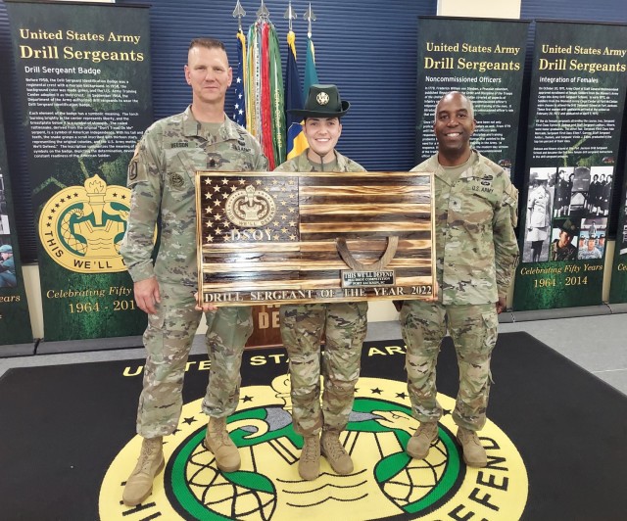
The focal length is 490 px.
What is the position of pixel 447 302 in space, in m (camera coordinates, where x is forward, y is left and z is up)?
(2.07, -0.57, -0.18)

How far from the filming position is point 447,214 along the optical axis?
2.06 metres

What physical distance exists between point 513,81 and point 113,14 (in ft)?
10.1

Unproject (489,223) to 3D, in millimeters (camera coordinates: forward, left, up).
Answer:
(2088, -753, 157)

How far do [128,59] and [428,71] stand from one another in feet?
7.31

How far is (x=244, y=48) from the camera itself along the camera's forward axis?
3504 mm

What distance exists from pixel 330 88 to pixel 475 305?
108 centimetres

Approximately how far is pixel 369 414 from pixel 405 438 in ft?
0.91

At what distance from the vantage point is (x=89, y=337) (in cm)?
375

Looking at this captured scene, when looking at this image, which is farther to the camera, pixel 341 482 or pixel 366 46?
pixel 366 46

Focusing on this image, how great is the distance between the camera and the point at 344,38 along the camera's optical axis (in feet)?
12.8

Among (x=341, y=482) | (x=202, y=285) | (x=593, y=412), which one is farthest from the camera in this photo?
(x=593, y=412)

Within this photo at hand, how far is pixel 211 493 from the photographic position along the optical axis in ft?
6.74

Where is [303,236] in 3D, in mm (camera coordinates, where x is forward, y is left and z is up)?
(1878, 40, 92)

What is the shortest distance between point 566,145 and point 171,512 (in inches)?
160

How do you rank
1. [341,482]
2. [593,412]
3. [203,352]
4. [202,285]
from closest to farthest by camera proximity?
[202,285] < [341,482] < [593,412] < [203,352]

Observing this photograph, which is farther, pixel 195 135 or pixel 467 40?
pixel 467 40

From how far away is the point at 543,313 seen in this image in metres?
4.39

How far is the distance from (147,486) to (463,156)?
6.25 ft

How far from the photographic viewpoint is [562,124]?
4.14 metres

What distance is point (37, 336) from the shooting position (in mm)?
3809

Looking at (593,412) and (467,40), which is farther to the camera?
(467,40)

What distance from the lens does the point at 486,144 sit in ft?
13.2
